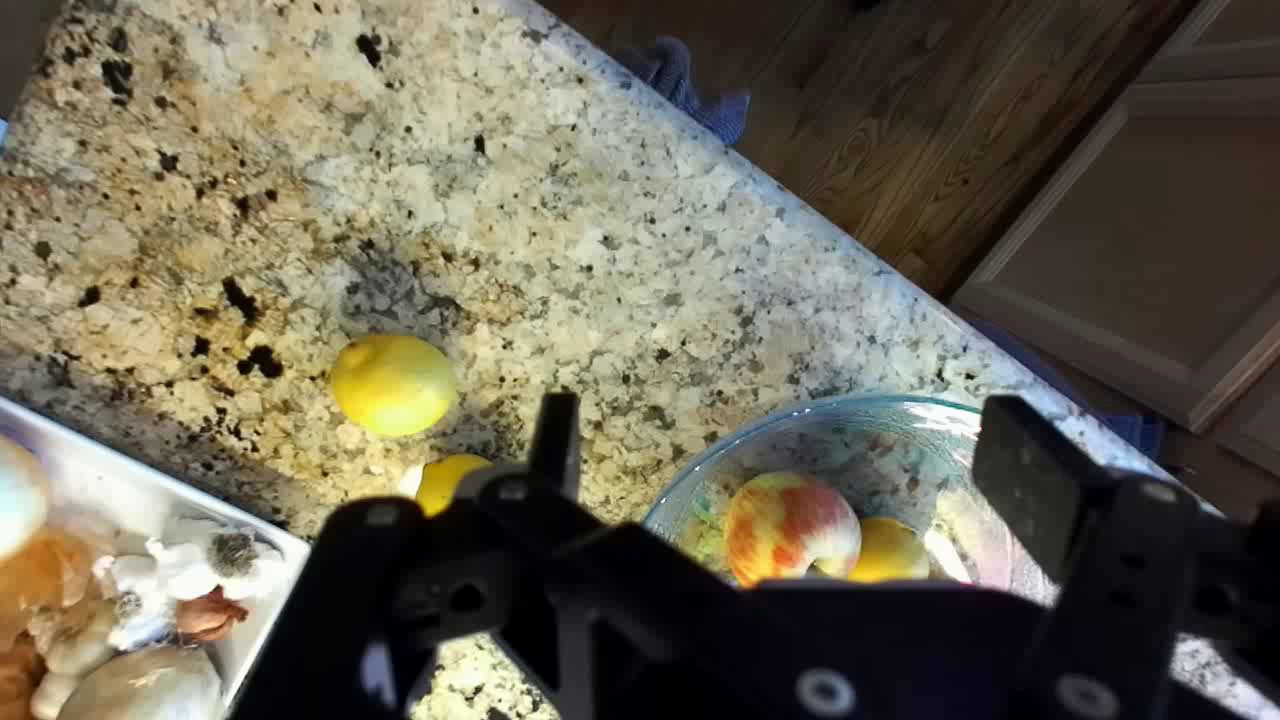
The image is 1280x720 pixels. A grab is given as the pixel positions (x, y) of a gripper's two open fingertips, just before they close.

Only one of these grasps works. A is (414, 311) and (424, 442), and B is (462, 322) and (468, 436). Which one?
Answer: A

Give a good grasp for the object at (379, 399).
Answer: [[334, 331], [457, 423]]

